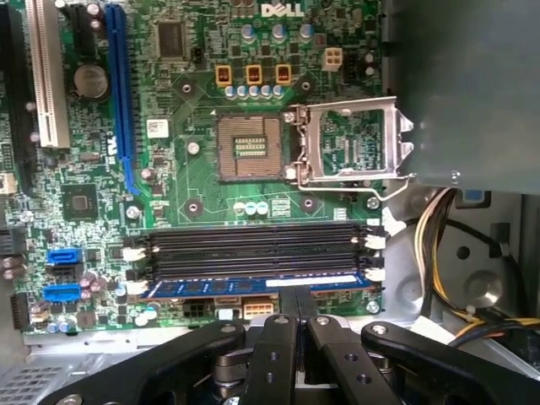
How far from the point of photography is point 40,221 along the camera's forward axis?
212 millimetres

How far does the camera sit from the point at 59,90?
0.648 feet

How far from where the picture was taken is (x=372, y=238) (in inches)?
8.19

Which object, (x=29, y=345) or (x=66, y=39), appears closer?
(x=66, y=39)

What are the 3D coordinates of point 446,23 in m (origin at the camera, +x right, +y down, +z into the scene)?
(0.084, -0.087, 0.157)

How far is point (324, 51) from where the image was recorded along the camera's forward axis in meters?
0.201

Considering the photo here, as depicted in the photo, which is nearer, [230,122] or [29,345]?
[230,122]

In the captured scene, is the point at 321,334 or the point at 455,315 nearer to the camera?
the point at 321,334

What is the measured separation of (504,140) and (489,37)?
42 millimetres

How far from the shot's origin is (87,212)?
0.213 metres

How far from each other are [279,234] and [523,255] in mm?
180

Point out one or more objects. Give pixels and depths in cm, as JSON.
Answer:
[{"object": "open CPU socket", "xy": [249, 147], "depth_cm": 21.4}, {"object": "ram", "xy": [252, 284], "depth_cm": 20.4}, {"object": "green motherboard", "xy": [202, 185], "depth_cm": 21.6}]

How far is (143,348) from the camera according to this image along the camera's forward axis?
0.230 metres

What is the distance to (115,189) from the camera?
21.2 centimetres

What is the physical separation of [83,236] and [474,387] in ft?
0.721

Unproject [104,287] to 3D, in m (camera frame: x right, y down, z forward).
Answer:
(-0.110, 0.054, 0.219)

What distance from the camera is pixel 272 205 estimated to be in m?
0.219

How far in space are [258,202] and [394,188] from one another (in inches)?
3.78
